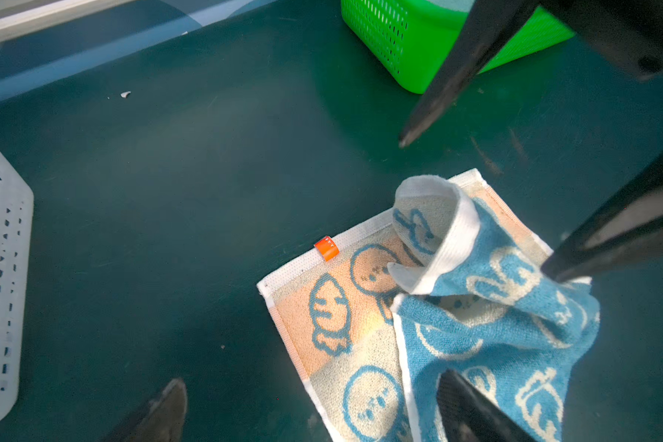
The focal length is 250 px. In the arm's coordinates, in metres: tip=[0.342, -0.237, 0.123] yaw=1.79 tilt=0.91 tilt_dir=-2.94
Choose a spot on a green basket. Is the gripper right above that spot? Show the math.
Green basket: at (407, 29)
Where the gripper would land: (303, 372)
Error right in the picture ≈ 0.101 m
Error up in the picture ≈ 0.284 m
Picture right, in the arm's axes = (cos(yaw), sin(yaw)) = (cos(1.79), sin(1.79)) = (-0.217, 0.976)
Picture up, in the arm's axes = (-sin(yaw), cos(yaw)) = (-0.976, -0.217)
Move = error right × picture right + error up × picture up = 0.101 × (-0.217, 0.976) + 0.284 × (-0.976, -0.217) = (-0.299, 0.037) m
Target = tip + move = (0.342, -0.237) + (-0.299, 0.037) = (0.043, -0.200) m
Distance to move = √((-0.299)² + 0.037²) = 0.301 m
Lined up (within 0.02 m)? 0.301 ≥ 0.02, so no
